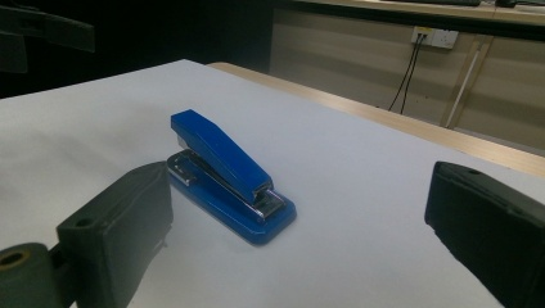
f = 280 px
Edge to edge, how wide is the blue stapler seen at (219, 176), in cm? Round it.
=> 6cm
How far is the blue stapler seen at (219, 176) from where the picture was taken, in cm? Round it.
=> 24cm
